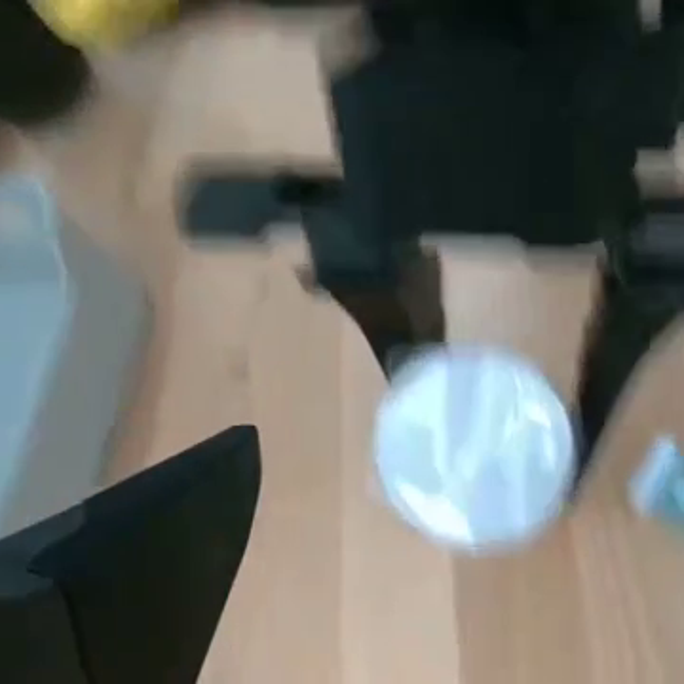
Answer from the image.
Could you tell me whether the white cap at (474, 430) would fit into a gap 0.03 meters wide? Yes or no?
Answer:
no
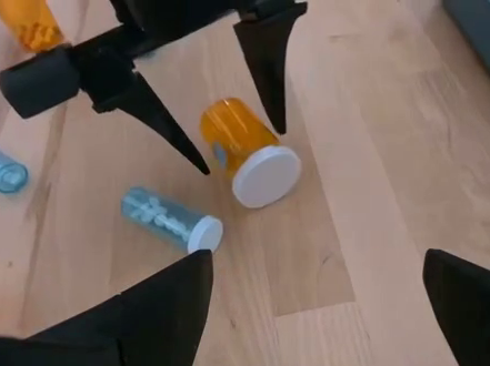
Could you tell me whether the orange medicine bottle at (260, 162) would fit into a gap 0.02 meters wide? Yes or no?
Answer:
no
